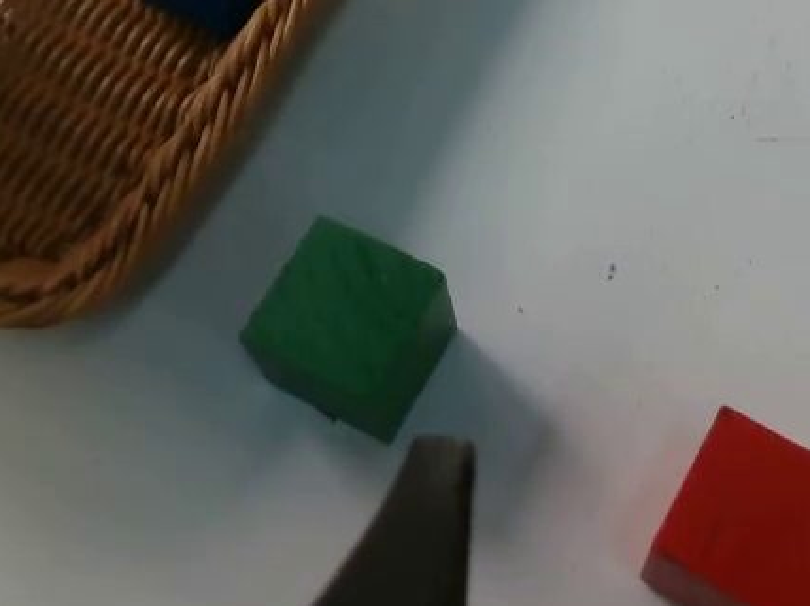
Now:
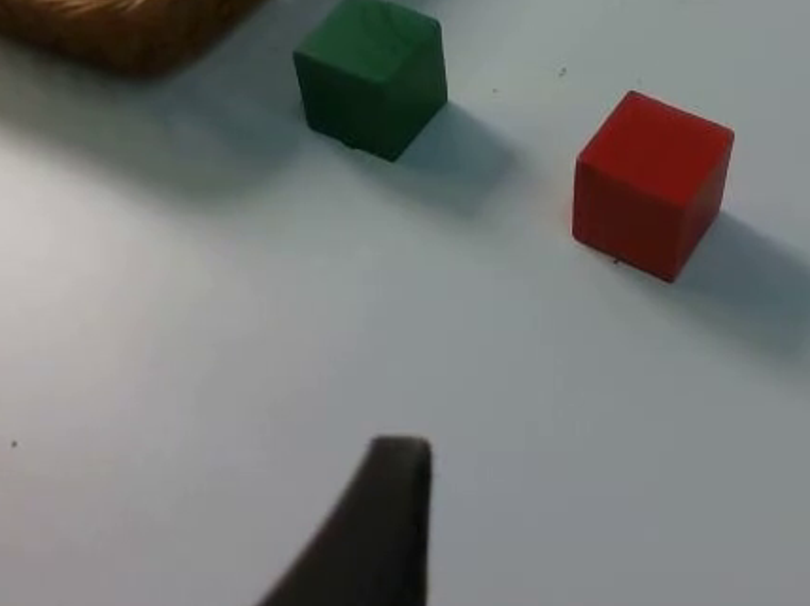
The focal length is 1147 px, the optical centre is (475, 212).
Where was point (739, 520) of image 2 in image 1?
out of view
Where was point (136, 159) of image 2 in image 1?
[41, 446]
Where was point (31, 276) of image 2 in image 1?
out of view
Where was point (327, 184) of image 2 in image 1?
[302, 484]
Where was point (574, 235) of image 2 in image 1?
[643, 579]
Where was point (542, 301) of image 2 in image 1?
out of view
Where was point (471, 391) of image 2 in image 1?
out of view
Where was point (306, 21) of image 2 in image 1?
[259, 187]
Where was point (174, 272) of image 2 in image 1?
out of view
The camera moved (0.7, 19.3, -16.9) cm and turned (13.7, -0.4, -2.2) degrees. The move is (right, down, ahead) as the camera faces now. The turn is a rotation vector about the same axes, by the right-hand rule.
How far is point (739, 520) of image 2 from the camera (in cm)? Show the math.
Match in image 1: out of view, so can't triangulate
Depth ≈ 41.3 cm
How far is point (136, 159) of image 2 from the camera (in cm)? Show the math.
Match in image 1: (41, 446)
Lens distortion: small
Corrected for the turn = (41, 446) rotated by (-13.7, 0.4, 2.2) degrees = (1, 732)
Disparity in y = 732 - 159 = 573 px
Pixels from centre = 732 - 212 = 520 px
Depth = (focal length × move down - pixels from centre × move ahead) / disparity = (1147 × 19.3 - 520 × (-16.9)) / 573 = (22137.1 - (-8788)) / 573 = 30925.1 / 573 = 54.0 cm
